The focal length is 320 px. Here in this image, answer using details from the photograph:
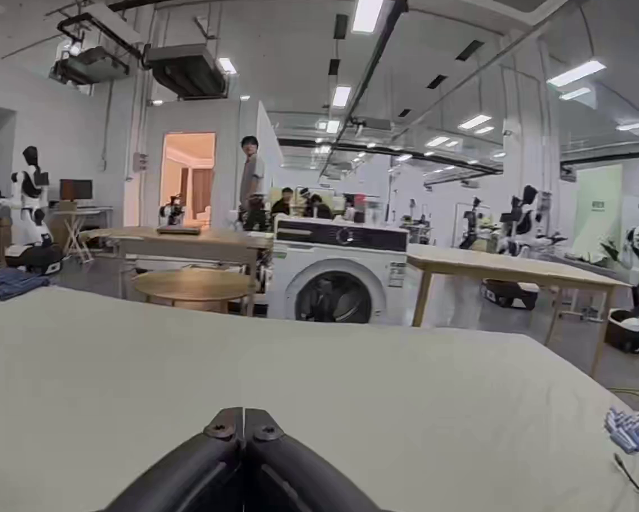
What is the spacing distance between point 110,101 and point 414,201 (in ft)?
22.651

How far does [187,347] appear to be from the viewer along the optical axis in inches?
25.43

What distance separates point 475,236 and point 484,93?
354.4 centimetres

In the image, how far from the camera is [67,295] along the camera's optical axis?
2.662 feet

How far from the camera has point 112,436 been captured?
1.037 feet

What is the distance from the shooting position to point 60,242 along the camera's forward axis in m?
3.488

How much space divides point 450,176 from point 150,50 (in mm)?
7016

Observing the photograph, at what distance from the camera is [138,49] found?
4.461m

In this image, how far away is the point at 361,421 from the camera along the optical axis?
1.543 feet

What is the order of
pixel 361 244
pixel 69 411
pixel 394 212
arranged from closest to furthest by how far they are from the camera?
pixel 69 411
pixel 361 244
pixel 394 212

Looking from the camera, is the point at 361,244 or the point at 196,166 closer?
the point at 361,244

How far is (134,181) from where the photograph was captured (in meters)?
5.415

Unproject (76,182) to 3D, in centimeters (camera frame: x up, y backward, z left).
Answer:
(129.5, -411.4, 393.2)

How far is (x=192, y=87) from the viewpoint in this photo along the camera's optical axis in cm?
509.5

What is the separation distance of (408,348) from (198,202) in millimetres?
6361

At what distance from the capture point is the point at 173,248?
1.377 metres

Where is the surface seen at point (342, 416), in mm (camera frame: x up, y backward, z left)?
(-257, -481, -48)

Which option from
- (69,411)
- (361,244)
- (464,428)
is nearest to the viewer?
(69,411)

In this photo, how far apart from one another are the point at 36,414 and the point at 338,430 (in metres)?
0.459

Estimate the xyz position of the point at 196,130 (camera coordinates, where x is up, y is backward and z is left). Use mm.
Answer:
(2599, -5818, 2384)

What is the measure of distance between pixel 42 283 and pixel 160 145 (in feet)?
19.546

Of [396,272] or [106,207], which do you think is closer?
[396,272]
